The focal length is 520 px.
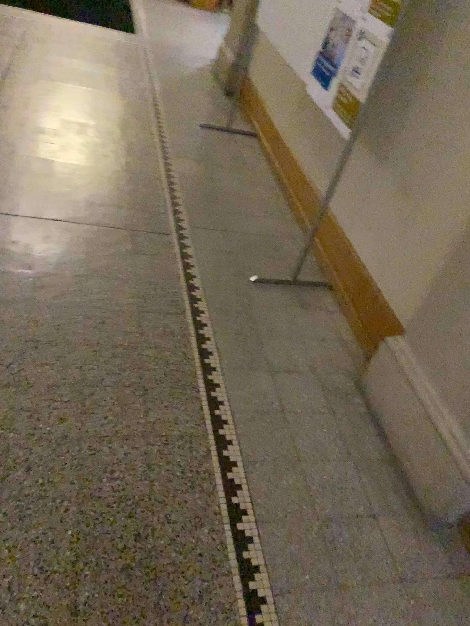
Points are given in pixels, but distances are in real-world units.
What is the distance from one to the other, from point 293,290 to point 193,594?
148cm

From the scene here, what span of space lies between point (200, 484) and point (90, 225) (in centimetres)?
143

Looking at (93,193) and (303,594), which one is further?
(93,193)

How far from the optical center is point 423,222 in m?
2.01

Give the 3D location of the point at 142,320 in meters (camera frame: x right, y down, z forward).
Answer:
(-0.37, 0.06, 2.06)

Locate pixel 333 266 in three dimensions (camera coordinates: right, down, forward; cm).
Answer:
(50, -20, 263)

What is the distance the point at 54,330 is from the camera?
189cm

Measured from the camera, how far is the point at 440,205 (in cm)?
192

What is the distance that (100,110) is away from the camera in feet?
11.8

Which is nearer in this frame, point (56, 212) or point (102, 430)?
point (102, 430)

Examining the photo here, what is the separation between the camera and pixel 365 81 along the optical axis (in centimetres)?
200

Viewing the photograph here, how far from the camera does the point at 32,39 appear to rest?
14.4ft

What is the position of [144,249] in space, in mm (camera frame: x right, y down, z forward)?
(-423, -269, 2439)

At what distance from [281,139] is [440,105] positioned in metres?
1.67

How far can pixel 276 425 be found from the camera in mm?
1812

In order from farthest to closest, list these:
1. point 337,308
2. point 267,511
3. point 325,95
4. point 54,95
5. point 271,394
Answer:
point 54,95, point 337,308, point 325,95, point 271,394, point 267,511

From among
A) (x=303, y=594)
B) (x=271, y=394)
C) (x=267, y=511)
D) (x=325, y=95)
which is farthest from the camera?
(x=325, y=95)

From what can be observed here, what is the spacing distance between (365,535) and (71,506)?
0.86 m

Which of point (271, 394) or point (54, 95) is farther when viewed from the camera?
point (54, 95)

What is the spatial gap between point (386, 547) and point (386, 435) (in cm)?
43

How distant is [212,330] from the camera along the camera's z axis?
6.96 ft

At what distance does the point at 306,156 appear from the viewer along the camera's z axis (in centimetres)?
309

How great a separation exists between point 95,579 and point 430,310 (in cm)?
131
